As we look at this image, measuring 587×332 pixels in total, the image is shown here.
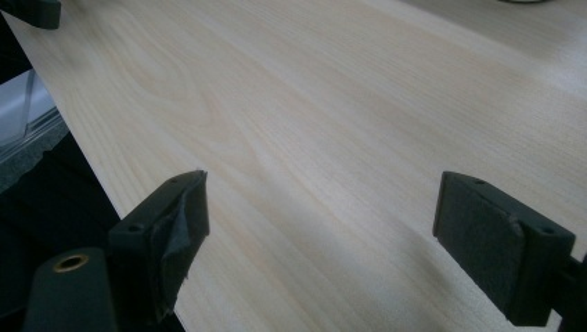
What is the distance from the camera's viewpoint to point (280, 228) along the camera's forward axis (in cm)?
13.0

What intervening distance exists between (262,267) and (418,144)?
3.53 inches

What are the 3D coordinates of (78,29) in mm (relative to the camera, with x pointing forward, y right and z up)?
(236, -170, 108)

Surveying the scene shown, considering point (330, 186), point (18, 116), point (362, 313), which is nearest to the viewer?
point (362, 313)

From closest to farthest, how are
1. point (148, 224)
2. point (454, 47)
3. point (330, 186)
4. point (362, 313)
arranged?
point (148, 224) → point (362, 313) → point (330, 186) → point (454, 47)

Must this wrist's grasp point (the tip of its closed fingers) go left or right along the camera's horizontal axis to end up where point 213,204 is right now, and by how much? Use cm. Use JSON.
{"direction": "left", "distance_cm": 4.6}

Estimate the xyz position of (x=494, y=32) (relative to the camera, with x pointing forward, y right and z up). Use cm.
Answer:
(16.7, 11.3, 7.5)

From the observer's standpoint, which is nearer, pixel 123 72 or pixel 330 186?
pixel 330 186

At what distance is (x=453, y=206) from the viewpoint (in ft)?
0.282

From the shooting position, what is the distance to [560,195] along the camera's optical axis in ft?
0.390

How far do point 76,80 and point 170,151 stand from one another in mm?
106

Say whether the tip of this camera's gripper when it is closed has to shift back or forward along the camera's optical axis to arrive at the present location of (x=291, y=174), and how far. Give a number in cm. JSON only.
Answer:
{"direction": "forward", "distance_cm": 3.0}

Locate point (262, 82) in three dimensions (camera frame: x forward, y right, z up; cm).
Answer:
(17.6, -1.8, 4.9)

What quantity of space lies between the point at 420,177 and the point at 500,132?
4.5 cm

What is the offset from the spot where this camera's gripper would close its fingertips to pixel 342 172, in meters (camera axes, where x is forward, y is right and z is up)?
(0.027, 0.014, 0.004)

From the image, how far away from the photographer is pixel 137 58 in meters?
0.206

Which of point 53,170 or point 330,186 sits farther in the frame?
point 53,170

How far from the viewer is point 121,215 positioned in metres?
0.138

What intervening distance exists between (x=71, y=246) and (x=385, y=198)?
10.25 inches

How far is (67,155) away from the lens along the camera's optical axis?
307 mm

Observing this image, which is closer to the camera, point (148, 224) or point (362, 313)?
point (148, 224)

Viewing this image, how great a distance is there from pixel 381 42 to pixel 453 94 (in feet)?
0.177

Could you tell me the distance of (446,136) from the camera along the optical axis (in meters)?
0.140

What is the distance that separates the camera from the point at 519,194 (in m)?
0.122

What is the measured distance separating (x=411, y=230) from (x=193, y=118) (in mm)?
127

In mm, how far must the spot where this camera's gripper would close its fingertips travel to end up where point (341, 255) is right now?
32

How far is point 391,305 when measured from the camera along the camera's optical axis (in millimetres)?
109
